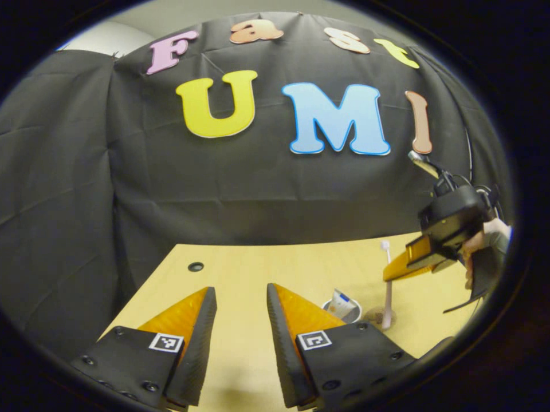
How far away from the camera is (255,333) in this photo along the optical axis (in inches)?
12.74

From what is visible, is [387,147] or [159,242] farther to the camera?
[159,242]

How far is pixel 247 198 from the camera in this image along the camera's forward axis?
0.706 metres

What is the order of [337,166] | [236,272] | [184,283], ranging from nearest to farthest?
[184,283]
[236,272]
[337,166]

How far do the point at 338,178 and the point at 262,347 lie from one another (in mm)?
662

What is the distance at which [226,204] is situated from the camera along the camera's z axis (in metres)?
0.714

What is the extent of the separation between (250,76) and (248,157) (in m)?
0.401

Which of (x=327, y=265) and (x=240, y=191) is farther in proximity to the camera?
(x=240, y=191)

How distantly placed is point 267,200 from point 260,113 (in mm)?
392

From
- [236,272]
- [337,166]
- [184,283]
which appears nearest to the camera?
[184,283]

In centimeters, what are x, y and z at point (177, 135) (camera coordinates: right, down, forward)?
(-39.3, -34.3, 63.9)

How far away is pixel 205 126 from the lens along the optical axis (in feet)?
2.066

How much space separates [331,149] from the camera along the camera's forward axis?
655 mm

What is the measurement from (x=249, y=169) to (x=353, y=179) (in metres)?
0.412

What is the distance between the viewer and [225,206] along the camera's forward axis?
0.715m

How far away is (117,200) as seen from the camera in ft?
2.305

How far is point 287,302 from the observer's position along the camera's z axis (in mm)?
110

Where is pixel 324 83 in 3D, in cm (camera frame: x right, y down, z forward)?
(23.3, -55.9, 56.9)

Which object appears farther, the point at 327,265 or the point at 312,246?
the point at 312,246

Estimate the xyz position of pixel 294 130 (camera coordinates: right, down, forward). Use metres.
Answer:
(0.083, -0.320, 0.639)

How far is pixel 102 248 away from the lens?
22.29 inches

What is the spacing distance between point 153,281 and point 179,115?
74.8 centimetres

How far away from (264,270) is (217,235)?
0.289m
